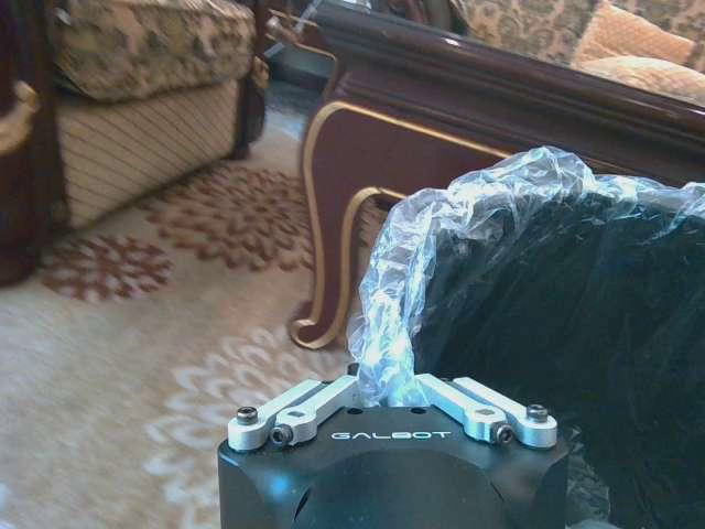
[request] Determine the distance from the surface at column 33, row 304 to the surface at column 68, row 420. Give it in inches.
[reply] 9.9
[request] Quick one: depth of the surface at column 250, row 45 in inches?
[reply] 41.8
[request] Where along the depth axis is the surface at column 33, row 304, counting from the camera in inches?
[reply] 27.2
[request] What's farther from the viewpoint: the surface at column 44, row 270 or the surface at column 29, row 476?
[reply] surface at column 44, row 270
